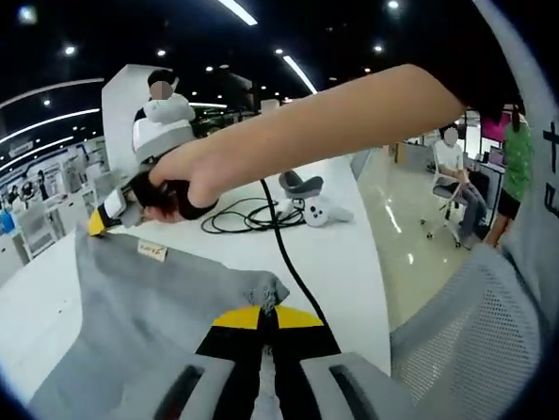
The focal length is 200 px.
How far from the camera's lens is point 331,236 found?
47.2 cm

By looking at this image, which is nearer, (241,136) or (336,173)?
(241,136)

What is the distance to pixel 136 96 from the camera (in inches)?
87.67

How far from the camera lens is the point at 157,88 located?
3.796ft

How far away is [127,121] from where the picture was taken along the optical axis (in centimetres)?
227.1

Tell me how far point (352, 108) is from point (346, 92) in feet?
0.04

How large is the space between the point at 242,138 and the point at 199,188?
58 millimetres

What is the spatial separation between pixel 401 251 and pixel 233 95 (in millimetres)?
2218

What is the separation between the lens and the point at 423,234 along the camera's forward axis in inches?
72.39

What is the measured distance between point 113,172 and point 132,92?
4.588ft

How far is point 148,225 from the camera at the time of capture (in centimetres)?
58.7

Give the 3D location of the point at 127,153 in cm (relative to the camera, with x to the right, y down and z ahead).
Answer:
(-236.8, -90.0, 236.8)

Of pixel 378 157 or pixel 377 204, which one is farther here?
pixel 378 157

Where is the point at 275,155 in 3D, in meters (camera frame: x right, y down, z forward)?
(-0.003, -0.040, 0.143)

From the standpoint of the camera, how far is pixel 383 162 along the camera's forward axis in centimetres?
517.9

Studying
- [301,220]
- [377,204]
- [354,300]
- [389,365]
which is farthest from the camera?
[377,204]

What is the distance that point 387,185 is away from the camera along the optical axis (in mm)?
3514
